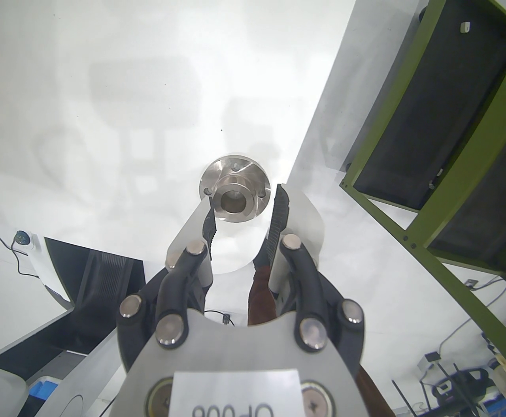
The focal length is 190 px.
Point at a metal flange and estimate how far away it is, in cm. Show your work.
Position in the image: (235, 189)
Opposite edges: (213, 161), (257, 215)
Apparent size = √((257 − 213)² + (215 − 161)²) = 70 px
Real size ≈ 5.4 cm
Depth = focal length × real size ÷ apparent size = 190 × 5.4 ÷ 70 = 14.7 cm
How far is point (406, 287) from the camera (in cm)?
111.8
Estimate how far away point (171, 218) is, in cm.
17.0
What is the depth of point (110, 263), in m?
0.598
